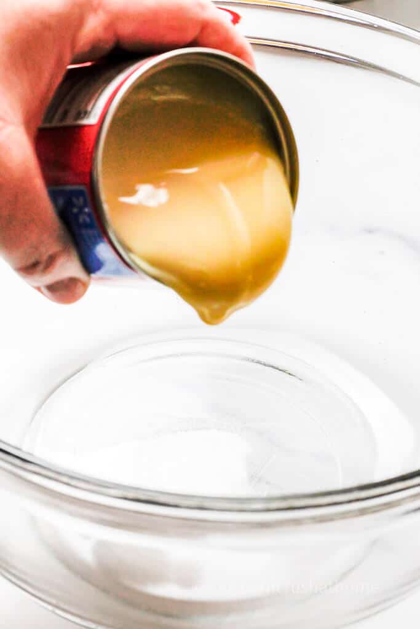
<question>Set the gripper width for the tin can: how wide is it?
1: 0.045 m
2: 0.073 m
3: 0.017 m
4: 0.028 m</question>
<answer>2</answer>
<question>For the can rim at pixel (212, 62), is its width over 0.2 m?
1: Yes
2: No</question>
<answer>2</answer>
<question>i need the depth for the can rim at pixel (212, 62)
1: 0.079 m
2: 0.814 m
3: 0.375 m
4: 0.172 m</question>
<answer>3</answer>
